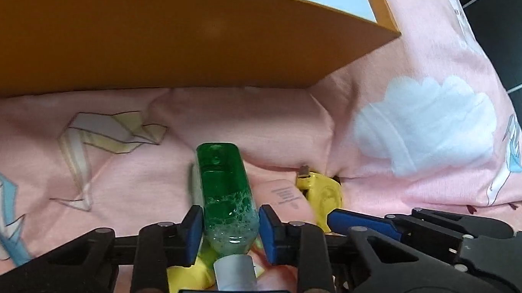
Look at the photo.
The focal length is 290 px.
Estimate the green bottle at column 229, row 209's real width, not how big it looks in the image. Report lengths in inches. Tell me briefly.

The width of the green bottle at column 229, row 209 is 1.1 inches.

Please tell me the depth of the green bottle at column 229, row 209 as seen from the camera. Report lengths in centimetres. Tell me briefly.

The green bottle at column 229, row 209 sits 15.2 centimetres from the camera.

